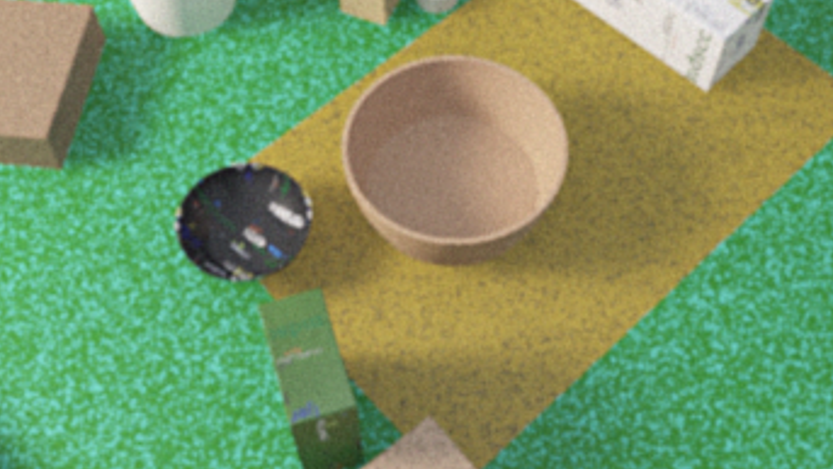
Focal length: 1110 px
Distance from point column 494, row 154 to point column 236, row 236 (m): 0.176 meters
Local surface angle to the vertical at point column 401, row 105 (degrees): 15 degrees
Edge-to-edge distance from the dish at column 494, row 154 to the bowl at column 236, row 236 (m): 0.027 meters
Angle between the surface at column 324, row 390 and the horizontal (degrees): 0 degrees
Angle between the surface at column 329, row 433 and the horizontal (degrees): 90 degrees
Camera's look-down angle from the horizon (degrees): 61 degrees
